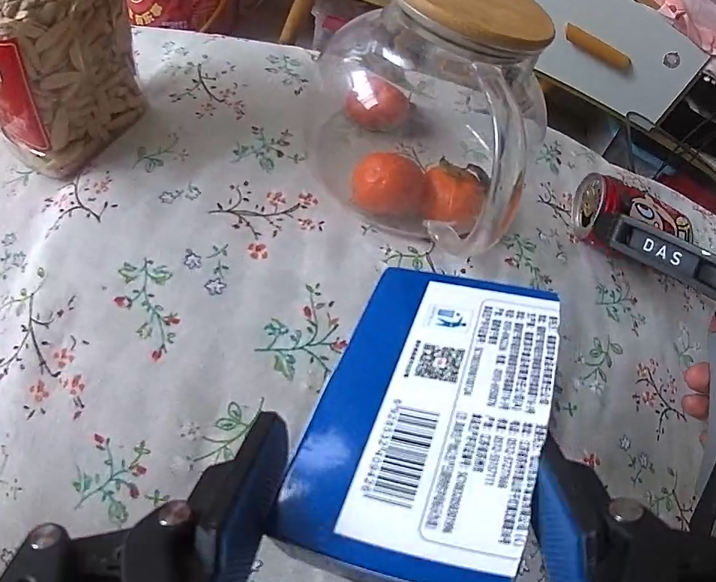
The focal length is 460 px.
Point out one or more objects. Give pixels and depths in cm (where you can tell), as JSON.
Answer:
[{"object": "blue box", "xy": [436, 427], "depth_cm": 10.4}, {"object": "glass jar", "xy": [432, 116]}]

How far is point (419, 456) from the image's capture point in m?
0.10

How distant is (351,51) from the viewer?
20.5 centimetres

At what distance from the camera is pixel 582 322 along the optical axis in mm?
260

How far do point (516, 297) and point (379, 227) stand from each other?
0.13 metres

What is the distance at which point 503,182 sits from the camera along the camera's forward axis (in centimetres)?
16.7

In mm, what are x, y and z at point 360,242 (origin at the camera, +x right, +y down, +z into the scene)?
(1, -26, 246)

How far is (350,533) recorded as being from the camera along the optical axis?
0.290 ft

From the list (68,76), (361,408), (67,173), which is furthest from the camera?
(67,173)

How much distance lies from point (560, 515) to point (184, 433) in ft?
0.51

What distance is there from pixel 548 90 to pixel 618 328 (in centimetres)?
62.5

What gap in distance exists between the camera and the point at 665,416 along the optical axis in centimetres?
24.1

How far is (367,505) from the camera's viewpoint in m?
0.09

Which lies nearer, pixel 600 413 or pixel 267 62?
pixel 600 413

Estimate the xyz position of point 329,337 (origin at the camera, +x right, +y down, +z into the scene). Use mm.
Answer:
(-14, 22, 216)

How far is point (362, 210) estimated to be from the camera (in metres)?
0.25

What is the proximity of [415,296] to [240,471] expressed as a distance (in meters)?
0.07

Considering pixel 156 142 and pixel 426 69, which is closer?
pixel 426 69
